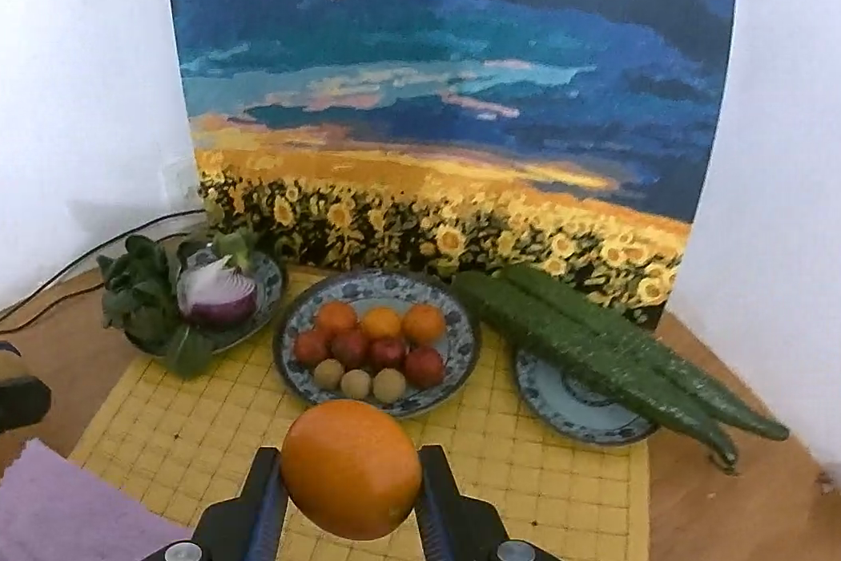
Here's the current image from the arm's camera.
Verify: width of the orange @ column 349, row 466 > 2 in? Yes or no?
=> No
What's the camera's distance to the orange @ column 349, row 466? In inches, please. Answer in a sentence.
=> The camera sees the orange @ column 349, row 466 at a depth of 3.9 in.
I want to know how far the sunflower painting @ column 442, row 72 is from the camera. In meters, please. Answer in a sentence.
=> Measured from the camera, the sunflower painting @ column 442, row 72 is 0.349 m away.
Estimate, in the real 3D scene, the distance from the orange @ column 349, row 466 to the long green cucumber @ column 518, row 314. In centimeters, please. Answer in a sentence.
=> The orange @ column 349, row 466 and the long green cucumber @ column 518, row 314 sit about 30.7 cm from each other.
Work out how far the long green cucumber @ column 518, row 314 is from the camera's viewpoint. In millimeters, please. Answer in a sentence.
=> The depth of the long green cucumber @ column 518, row 314 is 374 mm.
